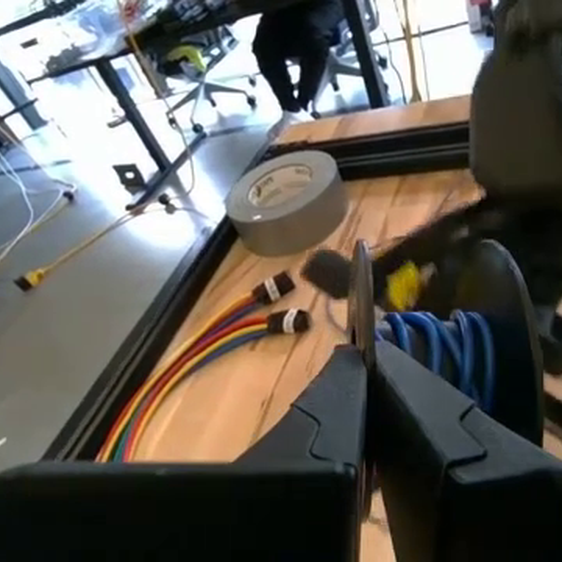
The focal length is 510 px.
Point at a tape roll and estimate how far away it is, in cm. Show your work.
Pixel: (286, 202)
Endpoints: (237, 230), (339, 179)
Apparent span = sqrt((339 - 237)^2 + (230 - 179)^2) = 114 px
Real span: about 12.6 cm
Distance = focal length * real span / apparent span = 510 * 12.6 / 114 = 56.4 cm
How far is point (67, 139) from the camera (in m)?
4.21
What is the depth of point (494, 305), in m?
0.13
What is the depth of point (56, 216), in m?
3.16
